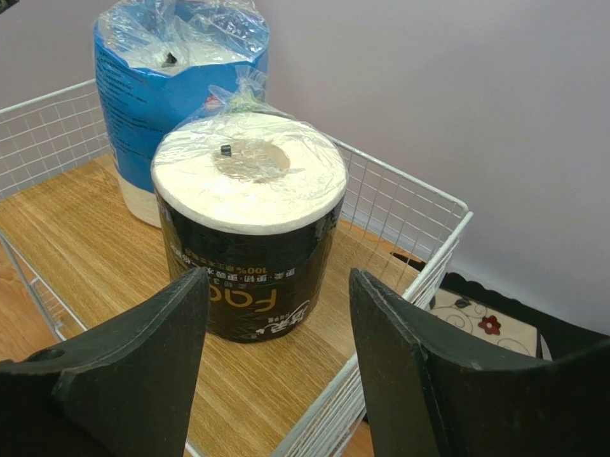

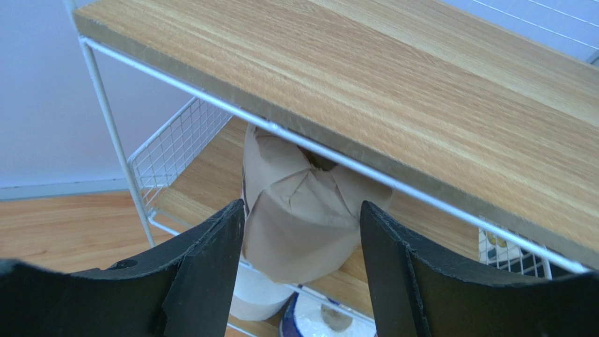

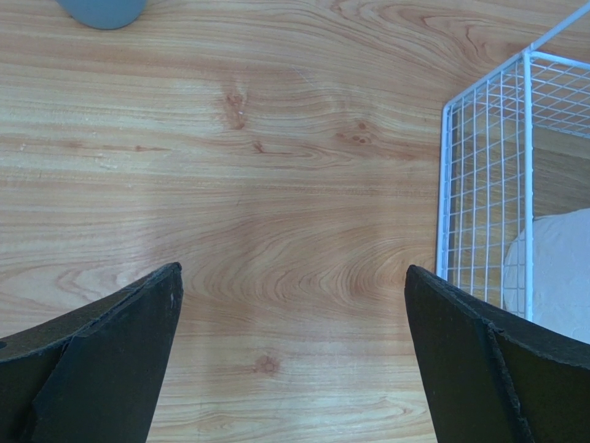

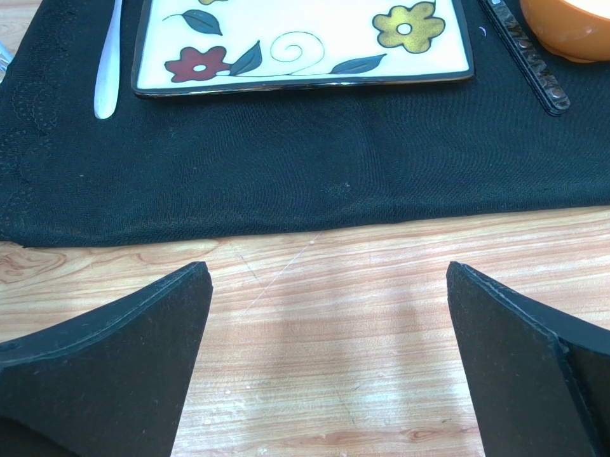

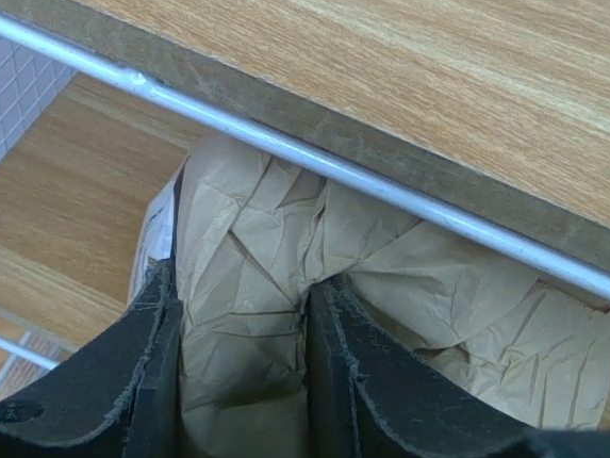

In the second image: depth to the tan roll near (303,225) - 0.16 m
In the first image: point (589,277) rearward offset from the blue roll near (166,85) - 0.52 m
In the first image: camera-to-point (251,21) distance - 0.26 m
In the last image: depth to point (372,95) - 0.10 m
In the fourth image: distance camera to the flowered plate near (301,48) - 0.27 m
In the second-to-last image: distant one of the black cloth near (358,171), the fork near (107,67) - the fork
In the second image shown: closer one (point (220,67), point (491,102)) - point (220,67)
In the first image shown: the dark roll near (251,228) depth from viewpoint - 0.18 m
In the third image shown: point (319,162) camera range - 0.28 m
